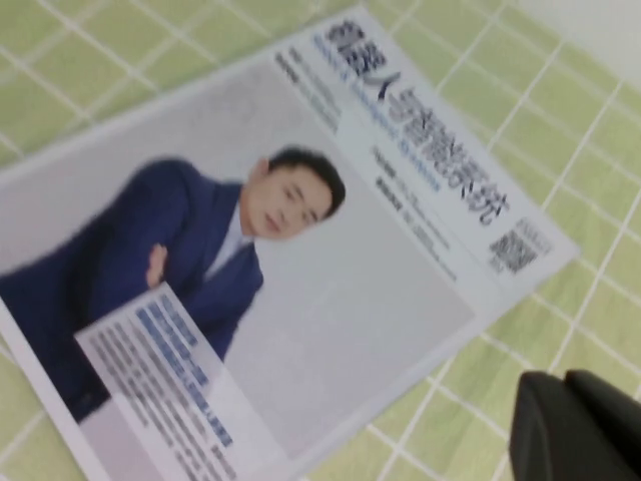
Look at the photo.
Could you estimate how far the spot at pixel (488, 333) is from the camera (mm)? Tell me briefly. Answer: It's 334 millimeters away.
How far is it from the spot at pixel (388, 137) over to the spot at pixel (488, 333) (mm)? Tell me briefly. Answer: It comes to 131 millimeters.
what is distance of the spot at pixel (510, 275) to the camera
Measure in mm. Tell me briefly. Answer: Around 351 millimeters.
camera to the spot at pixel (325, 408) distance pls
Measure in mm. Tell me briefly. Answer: It's roughly 301 millimeters from the lens.
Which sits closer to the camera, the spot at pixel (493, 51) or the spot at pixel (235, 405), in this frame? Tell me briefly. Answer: The spot at pixel (235, 405).
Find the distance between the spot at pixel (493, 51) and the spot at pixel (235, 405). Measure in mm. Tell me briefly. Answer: I'd say 291 millimeters.
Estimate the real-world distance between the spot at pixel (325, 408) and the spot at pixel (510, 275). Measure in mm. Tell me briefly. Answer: 134 millimeters or so.
